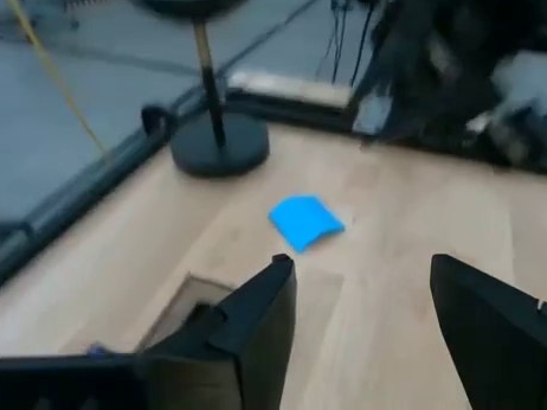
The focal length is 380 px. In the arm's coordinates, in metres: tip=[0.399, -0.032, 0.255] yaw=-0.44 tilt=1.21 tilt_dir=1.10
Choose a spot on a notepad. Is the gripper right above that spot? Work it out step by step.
Notepad: at (306, 220)
Going straight down, the gripper lands: below the picture
Gap right in the picture ≈ -0.019 m
Gap up in the picture ≈ 0.285 m
Picture right, in the arm's axes = (cos(yaw), sin(yaw)) = (cos(-0.44), sin(-0.44)) = (0.905, -0.426)
Picture up, in the arm's axes = (-sin(yaw), cos(yaw)) = (0.426, 0.905)
Move = gap right · picture right + gap up · picture up = -0.019 · (0.905, -0.426) + 0.285 · (0.426, 0.905) = (0.104, 0.266) m
Goal = tip + move = (0.399, -0.032) + (0.104, 0.266) = (0.503, 0.234) m
Length of the move = √(0.104² + 0.266²) = 0.286 m
Lined up (within 0.02 m)? 0.286 ≥ 0.02, so no
